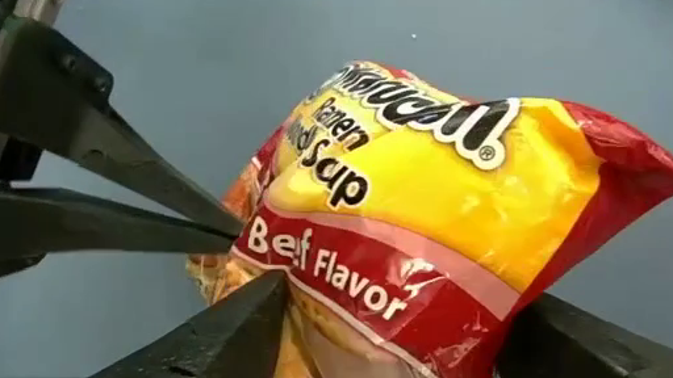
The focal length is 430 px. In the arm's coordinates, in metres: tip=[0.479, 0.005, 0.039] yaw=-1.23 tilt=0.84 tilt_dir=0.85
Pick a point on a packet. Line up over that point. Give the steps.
Packet: pixel (460, 210)
Spot straight below the gripper: (391, 294)
Offset right in the picture: about 0.025 m
Offset up in the picture: about 0.010 m
Picture right, in the arm's axes = (cos(yaw), sin(yaw)) = (cos(-1.23), sin(-1.23)) = (0.334, -0.942)
Picture up, in the arm's axes = (-sin(yaw), cos(yaw)) = (0.942, 0.334)
Move = offset right * picture right + offset up * picture up = 0.025 * (0.334, -0.942) + 0.010 * (0.942, 0.334) = (0.018, -0.020) m
New position = tip + move = (0.479, 0.005) + (0.018, -0.020) = (0.497, -0.015) m
Distance to move = sqrt(0.018^2 + (-0.020)^2) = 0.027 m
Already lined up (within 0.02 m)? 0.027 >= 0.02, so no
